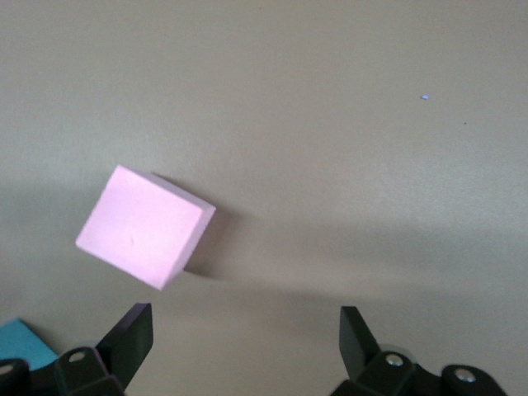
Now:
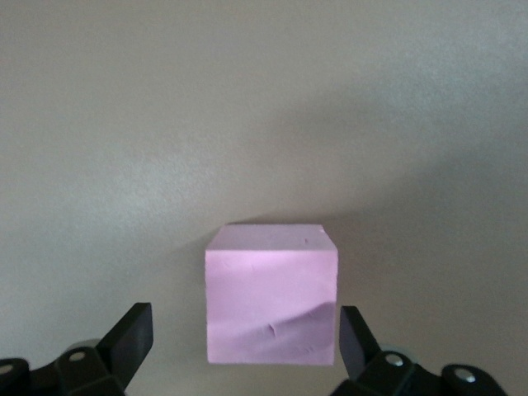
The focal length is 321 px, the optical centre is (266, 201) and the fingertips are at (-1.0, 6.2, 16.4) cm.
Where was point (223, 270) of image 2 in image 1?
[123, 184]
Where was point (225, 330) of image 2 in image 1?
[100, 226]
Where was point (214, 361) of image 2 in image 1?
[78, 245]
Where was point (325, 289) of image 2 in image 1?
[182, 232]
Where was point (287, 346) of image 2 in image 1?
[136, 259]
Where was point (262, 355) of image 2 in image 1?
[115, 256]
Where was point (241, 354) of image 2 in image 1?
[100, 248]
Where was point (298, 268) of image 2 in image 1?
[173, 208]
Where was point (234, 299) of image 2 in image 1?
[119, 208]
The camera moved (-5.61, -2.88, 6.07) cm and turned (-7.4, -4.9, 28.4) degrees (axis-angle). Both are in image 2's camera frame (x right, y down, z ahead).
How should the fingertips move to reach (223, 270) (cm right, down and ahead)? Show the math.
Same point in image 1: (123, 184)
Lens distortion: small
With the camera's turn undone = (123, 184) rotated by (7.4, 4.9, -28.4) degrees = (152, 207)
Disparity in x = 152 - 223 = -71 px
Pixels from centre = 152 - 266 = -114 px
Depth = (focal length * move right - pixels from centre * move ahead) / disparity = (321 * (-5.61) - (-114) * 6.07) / (-71) = (-1800.81 - (-691.98)) / (-71) = -1108.83 / (-71) = 15.6 cm
Right of the camera = (x - centre x) * depth / focal length = (223 - 266) * 15.6 / 321 = -2.1 cm
Down from the camera = (y - centre y) * depth / focal length = (270 - 201) * 15.6 / 321 = 3.4 cm
From the fingertips = (right, down, depth) - fingertips = (-2.1, 3.4, 15.6) - (-1.0, 6.2, 16.4) = (-1.1, -2.8, -0.8) cm
Is that point where the fingertips would close? no
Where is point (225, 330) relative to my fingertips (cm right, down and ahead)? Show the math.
Same point in image 1: (100, 226)
Lens distortion: small
With the camera's turn undone = (100, 226) rotated by (7.4, 4.9, -28.4) degrees = (155, 251)
Disparity in y = 251 - 330 = -79 px
Pixels from centre = 251 - 201 = 50 px
Depth = (focal length * move down - pixels from centre * move ahead) / disparity = (321 * (-2.88) - 50 * 6.07) / (-79) = (-924.48 - 303.5) / (-79) = -1227.98 / (-79) = 15.5 cm
Right of the camera = (x - centre x) * depth / focal length = (225 - 266) * 15.5 / 321 = -2.0 cm
Down from the camera = (y - centre y) * depth / focal length = (330 - 201) * 15.5 / 321 = 6.2 cm
From the fingertips = (right, down, depth) - fingertips = (-2.0, 6.2, 15.5) - (-1.0, 6.2, 16.4) = (-1.0, 0.0, -0.9) cm
Is that point where the fingertips would close? yes
